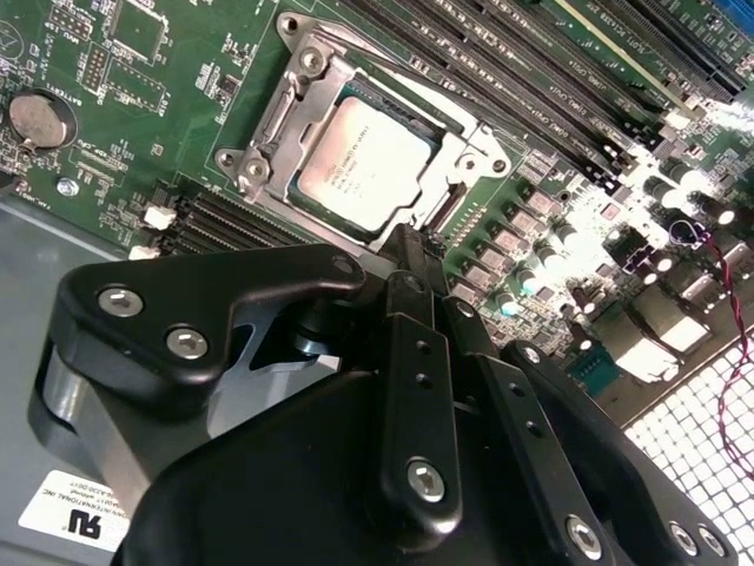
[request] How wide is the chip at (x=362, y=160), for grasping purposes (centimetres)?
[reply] 4.3
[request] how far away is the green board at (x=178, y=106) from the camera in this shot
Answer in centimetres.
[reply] 17.6
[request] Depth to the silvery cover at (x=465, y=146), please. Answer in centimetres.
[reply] 17.8
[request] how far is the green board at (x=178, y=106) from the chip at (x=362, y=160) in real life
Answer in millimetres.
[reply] 73
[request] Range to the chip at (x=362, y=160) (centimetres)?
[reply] 17.9
